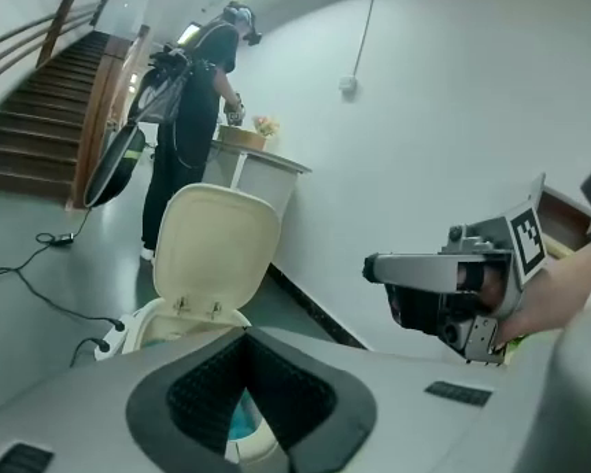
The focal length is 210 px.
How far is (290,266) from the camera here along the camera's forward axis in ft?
4.549

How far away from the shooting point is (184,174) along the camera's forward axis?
82.2 cm

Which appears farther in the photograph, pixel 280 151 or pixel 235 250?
pixel 280 151

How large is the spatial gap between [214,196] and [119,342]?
2.136 ft

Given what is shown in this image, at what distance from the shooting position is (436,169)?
0.862m

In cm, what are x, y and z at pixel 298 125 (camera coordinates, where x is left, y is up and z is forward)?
(-4.4, 79.4, 138.5)

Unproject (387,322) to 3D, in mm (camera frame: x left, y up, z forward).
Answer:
(-454, -415, 974)

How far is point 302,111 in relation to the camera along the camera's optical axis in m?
1.363

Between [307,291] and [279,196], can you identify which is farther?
[307,291]

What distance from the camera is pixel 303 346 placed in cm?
8.9

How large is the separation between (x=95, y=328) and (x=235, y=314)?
621mm

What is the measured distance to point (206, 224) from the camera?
0.300 m

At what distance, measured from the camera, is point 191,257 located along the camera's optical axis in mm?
313

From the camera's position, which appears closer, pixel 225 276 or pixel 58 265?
pixel 225 276

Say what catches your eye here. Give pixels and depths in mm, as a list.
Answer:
- raised lid (215, 246): 322 mm

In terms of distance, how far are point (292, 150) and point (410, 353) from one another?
138.2 cm

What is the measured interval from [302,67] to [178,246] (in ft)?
5.701

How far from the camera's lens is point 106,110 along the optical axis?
2.883 feet
